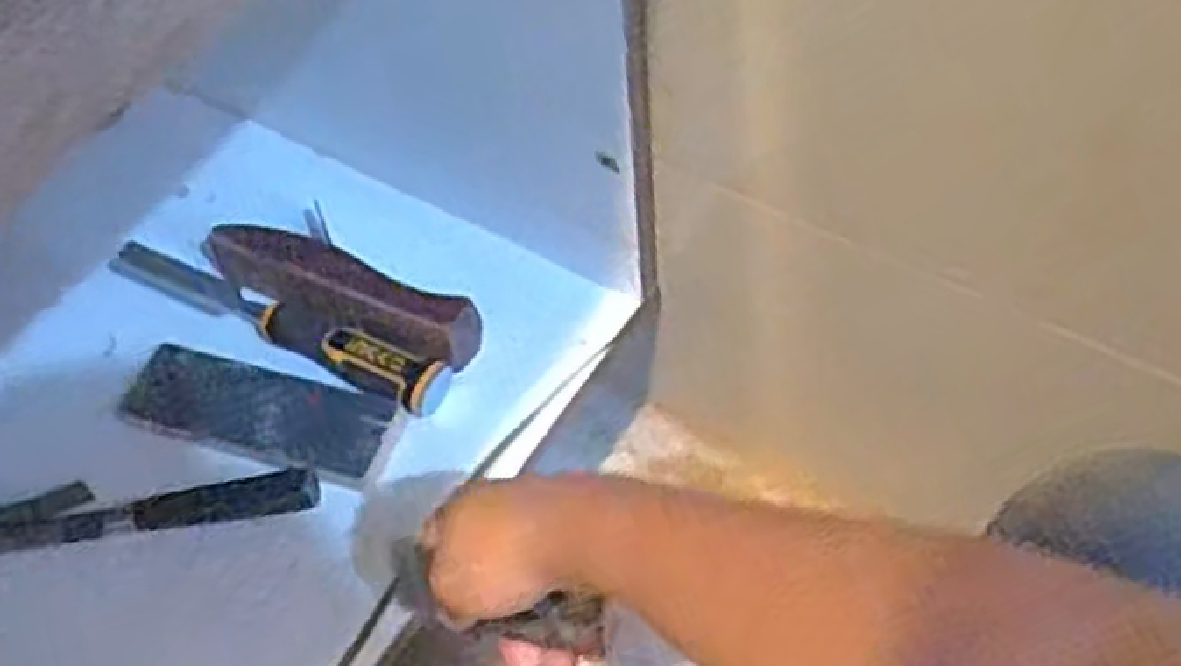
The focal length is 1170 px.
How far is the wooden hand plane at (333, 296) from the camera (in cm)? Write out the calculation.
Endpoints: (206, 236), (482, 342)
True span ≈ 20.1 cm
Apparent span = √((482 − 206)² + (342 − 236)²) = 296 px
Depth = focal length × true span / apparent span = 1170 × 20.1 / 296 = 79.4 cm
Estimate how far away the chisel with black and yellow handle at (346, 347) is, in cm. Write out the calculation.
Endpoints: (126, 244), (443, 396)
True span ≈ 24.1 cm
Apparent span = √((443 − 126)² + (396 − 244)²) = 352 px
Depth = focal length × true span / apparent span = 1170 × 24.1 / 352 = 80.1 cm
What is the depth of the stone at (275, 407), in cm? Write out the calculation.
Endpoints: (135, 376), (390, 449)
True span ≈ 17.2 cm
Apparent span = √((390 − 135)² + (449 − 376)²) = 265 px
Depth = focal length × true span / apparent span = 1170 × 17.2 / 265 = 75.9 cm
